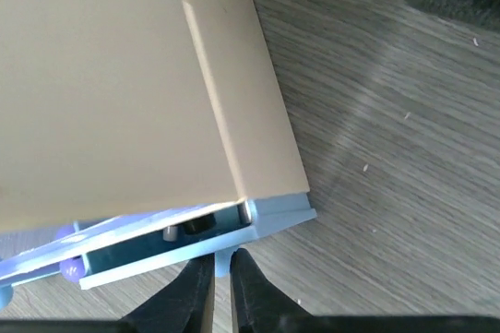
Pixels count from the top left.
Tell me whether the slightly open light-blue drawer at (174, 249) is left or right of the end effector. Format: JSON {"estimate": "left"}
